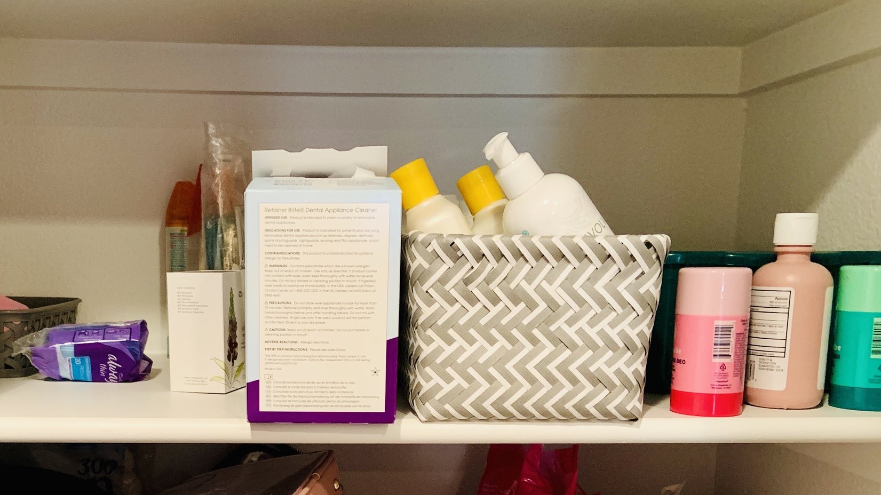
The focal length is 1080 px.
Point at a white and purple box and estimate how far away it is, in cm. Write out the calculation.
Position in the image: (322, 293)
Edge pixels: (322, 421), (324, 149)
Apparent size = √((324 - 322)² + (421 - 149)²) = 272 px
Physical size ≈ 19.3 cm
Distance from the camera = focal length · physical size / apparent size = 1080 · 19.3 / 272 = 76.6 cm
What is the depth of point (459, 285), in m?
0.78
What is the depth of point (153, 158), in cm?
107.6
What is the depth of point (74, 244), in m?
1.09
